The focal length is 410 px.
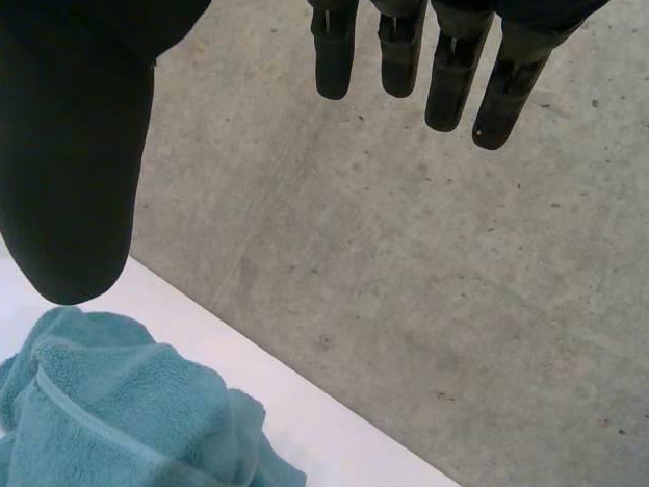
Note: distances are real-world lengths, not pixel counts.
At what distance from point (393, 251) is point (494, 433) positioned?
1.053 ft

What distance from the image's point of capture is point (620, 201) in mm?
579

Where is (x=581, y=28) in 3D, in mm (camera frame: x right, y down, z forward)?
(366, -305, 580)

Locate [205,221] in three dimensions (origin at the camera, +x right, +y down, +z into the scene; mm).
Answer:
(-216, -41, 741)

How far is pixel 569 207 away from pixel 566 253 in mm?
67

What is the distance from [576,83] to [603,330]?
0.356 meters

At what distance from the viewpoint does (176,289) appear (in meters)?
0.758

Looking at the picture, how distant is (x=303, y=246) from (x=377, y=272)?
132mm

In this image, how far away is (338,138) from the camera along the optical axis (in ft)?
2.213

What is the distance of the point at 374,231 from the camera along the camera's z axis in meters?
0.667

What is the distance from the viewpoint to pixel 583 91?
1.915ft

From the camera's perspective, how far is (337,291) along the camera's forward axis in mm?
687

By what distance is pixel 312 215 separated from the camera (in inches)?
27.23

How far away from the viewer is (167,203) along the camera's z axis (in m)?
0.758

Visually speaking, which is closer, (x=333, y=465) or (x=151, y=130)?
(x=333, y=465)

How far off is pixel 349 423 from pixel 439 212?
1.193ft

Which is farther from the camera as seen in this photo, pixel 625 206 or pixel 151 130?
pixel 151 130

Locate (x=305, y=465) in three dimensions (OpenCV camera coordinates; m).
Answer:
(-0.025, 0.292, 0.539)

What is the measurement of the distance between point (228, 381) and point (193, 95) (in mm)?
500

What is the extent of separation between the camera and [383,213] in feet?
2.174
